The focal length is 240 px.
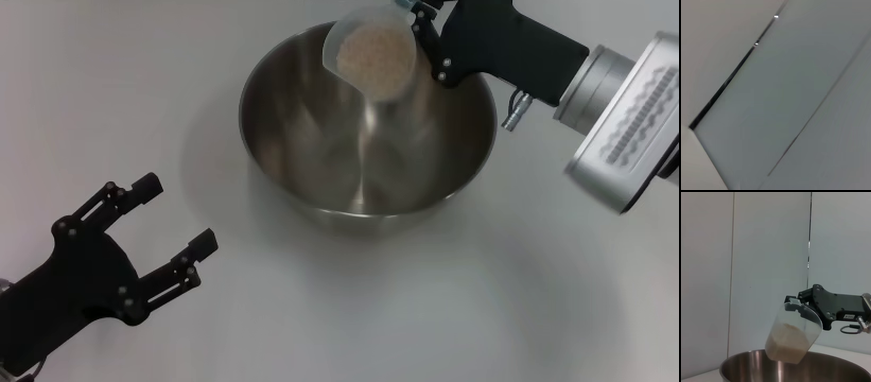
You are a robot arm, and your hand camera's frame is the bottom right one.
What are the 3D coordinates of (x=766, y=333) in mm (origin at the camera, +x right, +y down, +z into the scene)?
(-32, 155, 806)

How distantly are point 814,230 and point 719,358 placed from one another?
0.66m

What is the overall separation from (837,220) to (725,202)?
50.5cm

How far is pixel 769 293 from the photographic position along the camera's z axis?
812 mm

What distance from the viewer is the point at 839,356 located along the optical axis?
0.84 meters

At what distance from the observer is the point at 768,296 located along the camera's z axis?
0.81 m

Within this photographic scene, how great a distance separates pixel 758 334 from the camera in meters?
0.77

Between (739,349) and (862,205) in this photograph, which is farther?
(862,205)

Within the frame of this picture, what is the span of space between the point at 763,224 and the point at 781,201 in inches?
5.41

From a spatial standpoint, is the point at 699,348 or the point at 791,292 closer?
the point at 699,348

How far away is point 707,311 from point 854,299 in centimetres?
35.9

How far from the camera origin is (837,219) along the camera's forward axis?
97.5cm

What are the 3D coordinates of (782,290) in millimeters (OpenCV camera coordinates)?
(24, 14, 877)

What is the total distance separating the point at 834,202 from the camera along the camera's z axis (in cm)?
98.8

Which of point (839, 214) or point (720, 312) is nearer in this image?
point (720, 312)

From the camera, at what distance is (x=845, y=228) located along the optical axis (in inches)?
37.63

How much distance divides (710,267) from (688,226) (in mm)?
112

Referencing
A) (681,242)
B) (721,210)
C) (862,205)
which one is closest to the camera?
(681,242)

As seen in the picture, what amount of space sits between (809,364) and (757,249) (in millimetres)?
409

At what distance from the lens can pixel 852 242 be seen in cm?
93.5

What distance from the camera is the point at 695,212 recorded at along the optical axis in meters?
0.56

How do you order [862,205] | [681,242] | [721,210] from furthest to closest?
[862,205] > [721,210] > [681,242]

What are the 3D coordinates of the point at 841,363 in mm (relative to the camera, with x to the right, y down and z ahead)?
(114, 133, 431)
